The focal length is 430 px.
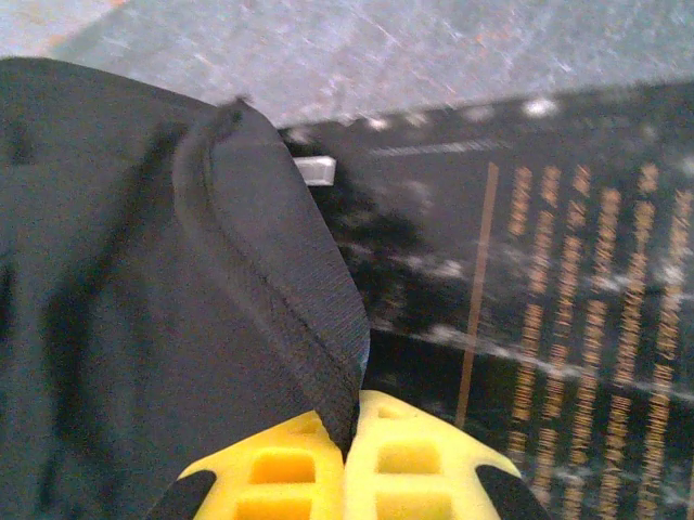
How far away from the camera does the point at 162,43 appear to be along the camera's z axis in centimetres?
41.6

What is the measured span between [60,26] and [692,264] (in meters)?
0.535

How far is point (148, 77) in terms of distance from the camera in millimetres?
407

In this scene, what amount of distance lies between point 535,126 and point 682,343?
69 millimetres

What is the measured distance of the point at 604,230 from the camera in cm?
11.2

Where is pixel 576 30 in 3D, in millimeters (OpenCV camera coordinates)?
(218, -214, 392)

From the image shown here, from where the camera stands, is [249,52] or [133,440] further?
[249,52]

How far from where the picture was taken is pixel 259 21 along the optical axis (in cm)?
41.5

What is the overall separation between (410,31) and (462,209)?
335mm

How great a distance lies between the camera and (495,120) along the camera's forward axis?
13.3 centimetres

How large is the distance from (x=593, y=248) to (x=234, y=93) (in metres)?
0.364

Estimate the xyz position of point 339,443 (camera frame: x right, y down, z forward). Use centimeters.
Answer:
(0.0, 3.0, 7.1)

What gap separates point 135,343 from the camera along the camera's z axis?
0.206m

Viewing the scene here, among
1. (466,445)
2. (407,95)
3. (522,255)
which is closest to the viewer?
(466,445)

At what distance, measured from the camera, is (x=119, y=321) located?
0.690 ft

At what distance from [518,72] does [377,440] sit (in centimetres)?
40.7

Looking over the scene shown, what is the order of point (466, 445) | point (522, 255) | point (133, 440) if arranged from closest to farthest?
1. point (466, 445)
2. point (522, 255)
3. point (133, 440)

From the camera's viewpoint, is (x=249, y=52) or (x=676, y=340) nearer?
(x=676, y=340)

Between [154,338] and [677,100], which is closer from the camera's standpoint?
[677,100]

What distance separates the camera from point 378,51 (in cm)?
39.9

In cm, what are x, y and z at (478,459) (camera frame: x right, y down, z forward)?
(2.1, 3.0, 6.4)

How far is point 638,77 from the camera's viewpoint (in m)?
0.378

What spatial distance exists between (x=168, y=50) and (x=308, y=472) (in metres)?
0.452
